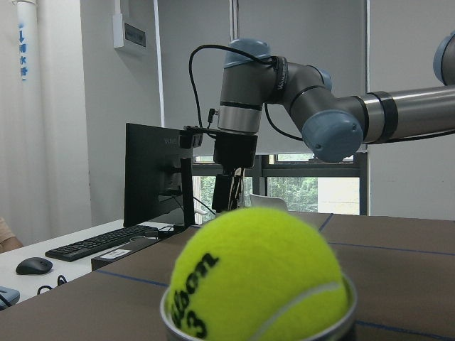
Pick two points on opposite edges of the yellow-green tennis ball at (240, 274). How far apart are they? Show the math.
Actual span: about 6.9 cm
Edge pixels: (172, 274), (341, 274)
Span in the image = 341 - 172 = 169 px
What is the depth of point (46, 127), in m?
2.31
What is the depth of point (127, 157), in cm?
97.6
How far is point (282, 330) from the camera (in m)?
0.12
